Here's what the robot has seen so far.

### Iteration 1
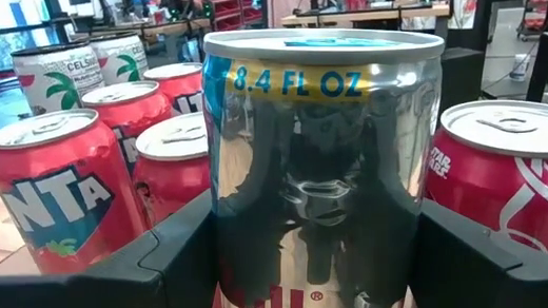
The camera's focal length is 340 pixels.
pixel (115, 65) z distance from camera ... 30.3 cm.
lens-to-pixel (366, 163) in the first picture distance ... 6.4 cm.

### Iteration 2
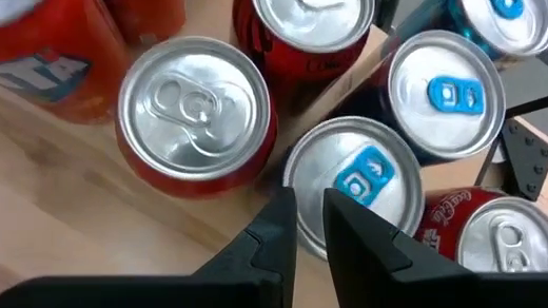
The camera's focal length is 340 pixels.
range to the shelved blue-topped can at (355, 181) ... 11.8 cm.
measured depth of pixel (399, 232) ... 7.3 cm.
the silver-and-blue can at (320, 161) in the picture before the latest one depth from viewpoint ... 6.3 cm.
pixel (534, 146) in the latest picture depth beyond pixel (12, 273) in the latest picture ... 6.3 cm.
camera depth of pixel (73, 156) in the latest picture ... 27.0 cm.
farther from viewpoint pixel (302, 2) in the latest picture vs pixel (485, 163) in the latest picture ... Pixel (485, 163) in the latest picture.
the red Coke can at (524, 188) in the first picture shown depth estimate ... 11.3 cm.
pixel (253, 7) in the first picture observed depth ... 556.2 cm.
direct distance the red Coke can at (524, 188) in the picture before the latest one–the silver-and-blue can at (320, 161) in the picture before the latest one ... 9.2 cm.
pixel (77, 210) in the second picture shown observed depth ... 26.5 cm.
